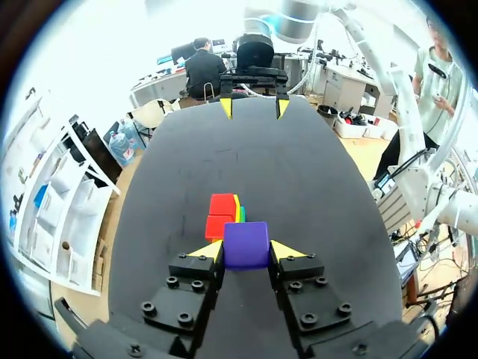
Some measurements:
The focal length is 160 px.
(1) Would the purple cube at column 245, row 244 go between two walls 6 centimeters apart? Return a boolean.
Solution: True
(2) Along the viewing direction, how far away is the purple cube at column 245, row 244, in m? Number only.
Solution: 0.097
